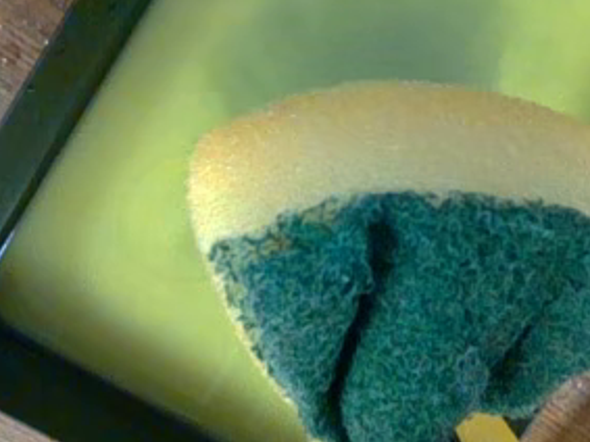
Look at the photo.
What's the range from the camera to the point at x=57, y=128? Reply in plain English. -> In this image, the depth of the point at x=57, y=128 is roughly 23.6 cm.
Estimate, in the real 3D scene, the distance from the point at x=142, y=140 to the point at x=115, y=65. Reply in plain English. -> Going straight from the point at x=142, y=140 to the point at x=115, y=65 covers 2.7 cm.
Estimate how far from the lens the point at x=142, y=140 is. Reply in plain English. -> The distance from the camera to the point at x=142, y=140 is 24.6 cm.
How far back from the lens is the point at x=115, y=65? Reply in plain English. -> The distance from the camera to the point at x=115, y=65 is 24.2 cm.
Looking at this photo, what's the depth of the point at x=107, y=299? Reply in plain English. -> The distance between the lens and the point at x=107, y=299 is 25.4 cm.
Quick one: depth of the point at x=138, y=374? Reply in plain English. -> The image puts the point at x=138, y=374 at a depth of 25.7 cm.
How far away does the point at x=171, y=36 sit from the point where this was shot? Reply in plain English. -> In this image, the depth of the point at x=171, y=36 is roughly 24.1 cm.
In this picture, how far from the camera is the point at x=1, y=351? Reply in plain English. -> Looking through the camera, the point at x=1, y=351 is about 24.5 cm away.
